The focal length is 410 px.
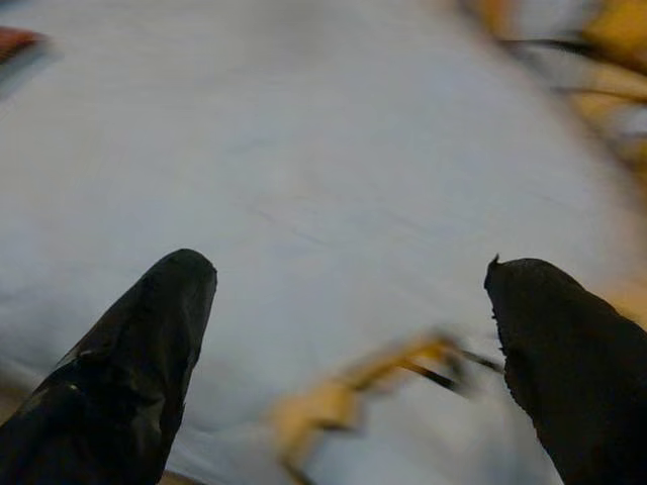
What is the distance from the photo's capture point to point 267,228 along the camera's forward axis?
29.9 centimetres

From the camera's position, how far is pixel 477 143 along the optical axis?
342mm

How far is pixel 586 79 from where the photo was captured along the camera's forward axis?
32.9 cm

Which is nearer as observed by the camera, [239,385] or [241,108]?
[239,385]

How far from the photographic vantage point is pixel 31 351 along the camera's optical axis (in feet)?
0.923

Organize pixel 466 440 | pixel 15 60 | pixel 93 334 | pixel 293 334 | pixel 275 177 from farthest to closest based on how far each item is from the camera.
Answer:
pixel 15 60, pixel 275 177, pixel 293 334, pixel 466 440, pixel 93 334

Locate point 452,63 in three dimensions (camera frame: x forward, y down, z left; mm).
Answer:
(428, -184, -136)

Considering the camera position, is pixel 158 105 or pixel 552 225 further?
pixel 158 105

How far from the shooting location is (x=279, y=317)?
0.844 feet

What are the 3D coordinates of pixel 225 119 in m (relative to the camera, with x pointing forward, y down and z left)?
(0.386, -0.112, 0.092)

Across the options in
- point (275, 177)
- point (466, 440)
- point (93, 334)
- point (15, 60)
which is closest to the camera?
point (93, 334)

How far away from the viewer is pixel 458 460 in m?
0.189

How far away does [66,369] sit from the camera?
0.198 ft

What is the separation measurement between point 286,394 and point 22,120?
380 mm

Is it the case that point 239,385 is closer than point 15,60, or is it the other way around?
point 239,385

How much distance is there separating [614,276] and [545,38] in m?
0.229

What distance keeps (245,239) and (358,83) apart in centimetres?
22.0

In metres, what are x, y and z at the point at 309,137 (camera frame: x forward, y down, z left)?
(0.362, -0.088, 0.012)

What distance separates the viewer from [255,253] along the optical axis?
0.939 feet

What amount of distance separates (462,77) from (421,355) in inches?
12.00

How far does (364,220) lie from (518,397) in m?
0.216

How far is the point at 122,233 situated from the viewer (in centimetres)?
30.7

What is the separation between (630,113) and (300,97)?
0.894ft
